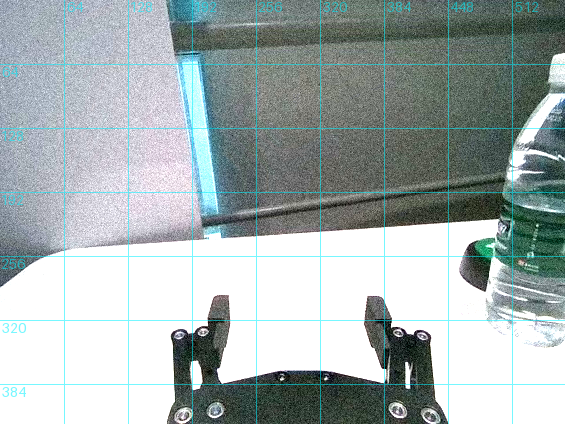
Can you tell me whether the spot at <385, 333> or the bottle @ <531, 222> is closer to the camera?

spot at <385, 333>

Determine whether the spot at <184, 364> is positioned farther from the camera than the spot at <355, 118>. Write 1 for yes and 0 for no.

0

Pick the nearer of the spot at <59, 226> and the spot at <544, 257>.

spot at <544, 257>

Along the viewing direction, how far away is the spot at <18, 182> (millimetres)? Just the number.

477

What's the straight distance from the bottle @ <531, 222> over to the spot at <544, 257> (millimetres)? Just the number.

28

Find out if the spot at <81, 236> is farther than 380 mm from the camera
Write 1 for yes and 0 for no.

1

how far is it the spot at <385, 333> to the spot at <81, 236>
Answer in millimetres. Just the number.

513

